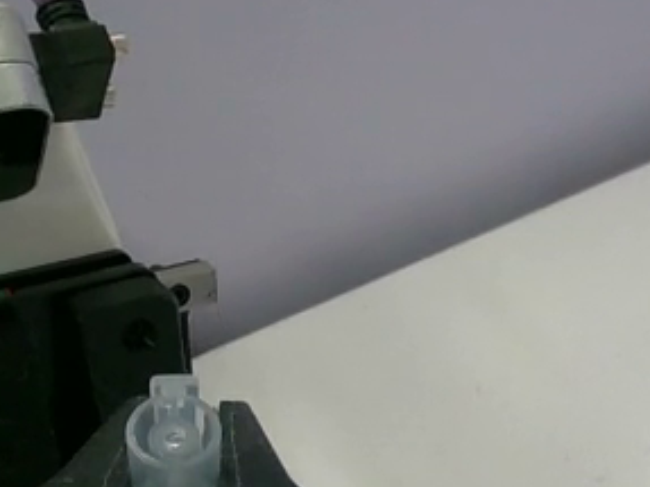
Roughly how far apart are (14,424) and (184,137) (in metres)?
0.575

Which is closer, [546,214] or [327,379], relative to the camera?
[327,379]

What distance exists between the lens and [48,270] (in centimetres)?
18.4

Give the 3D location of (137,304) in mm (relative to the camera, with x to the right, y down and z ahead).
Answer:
(-38, 12, 177)

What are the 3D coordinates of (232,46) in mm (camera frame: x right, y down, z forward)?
(-74, -154, 707)

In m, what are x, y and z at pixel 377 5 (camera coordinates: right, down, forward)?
(0.039, -0.189, 0.736)

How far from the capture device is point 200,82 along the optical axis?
28.02 inches

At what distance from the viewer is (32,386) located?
0.169 m

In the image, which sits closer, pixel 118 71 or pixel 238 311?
pixel 118 71

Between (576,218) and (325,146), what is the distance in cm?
22.4

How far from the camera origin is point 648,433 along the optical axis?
58.2 centimetres

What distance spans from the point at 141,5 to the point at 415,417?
36.6cm

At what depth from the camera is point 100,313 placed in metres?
0.174

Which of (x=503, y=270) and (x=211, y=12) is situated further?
(x=503, y=270)

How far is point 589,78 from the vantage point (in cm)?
83.9

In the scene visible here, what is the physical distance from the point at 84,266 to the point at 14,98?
0.046 meters

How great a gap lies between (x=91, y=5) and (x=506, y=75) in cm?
36.3

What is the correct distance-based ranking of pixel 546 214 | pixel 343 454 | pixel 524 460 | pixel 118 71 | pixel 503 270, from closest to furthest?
pixel 524 460 < pixel 343 454 < pixel 118 71 < pixel 503 270 < pixel 546 214

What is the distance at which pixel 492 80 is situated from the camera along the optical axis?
80.4cm

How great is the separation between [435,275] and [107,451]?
67.8cm

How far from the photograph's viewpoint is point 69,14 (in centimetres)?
17.1

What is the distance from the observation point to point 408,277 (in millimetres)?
788

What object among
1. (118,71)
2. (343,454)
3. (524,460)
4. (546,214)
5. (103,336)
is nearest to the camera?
(103,336)
